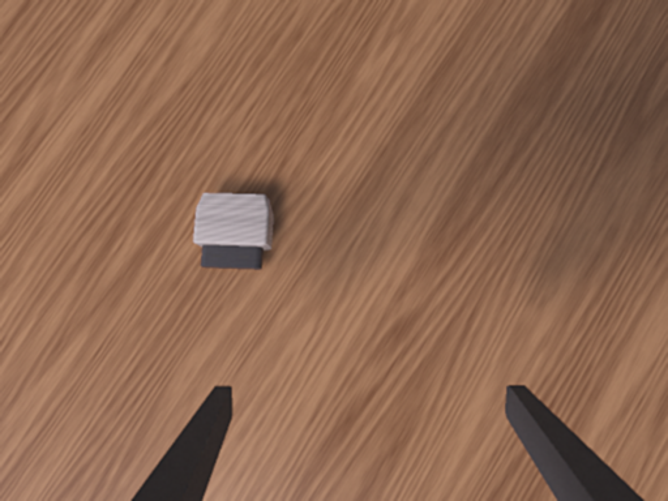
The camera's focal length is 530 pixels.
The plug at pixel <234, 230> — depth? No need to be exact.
The depth is 198 millimeters.
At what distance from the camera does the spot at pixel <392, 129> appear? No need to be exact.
The camera is 214 millimeters from the spot at pixel <392, 129>.
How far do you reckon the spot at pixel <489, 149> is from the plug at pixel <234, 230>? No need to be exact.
Looks like 106 millimeters.
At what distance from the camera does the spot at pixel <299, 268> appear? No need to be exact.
I'd say 206 millimeters.
